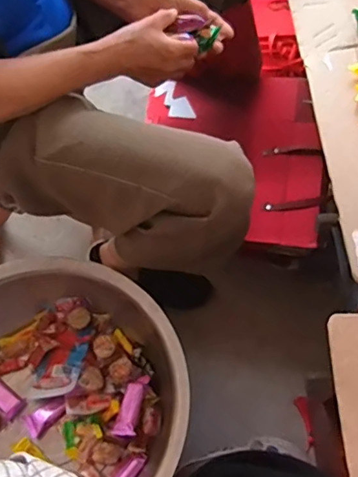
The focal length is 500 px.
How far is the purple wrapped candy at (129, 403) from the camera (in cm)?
83.6
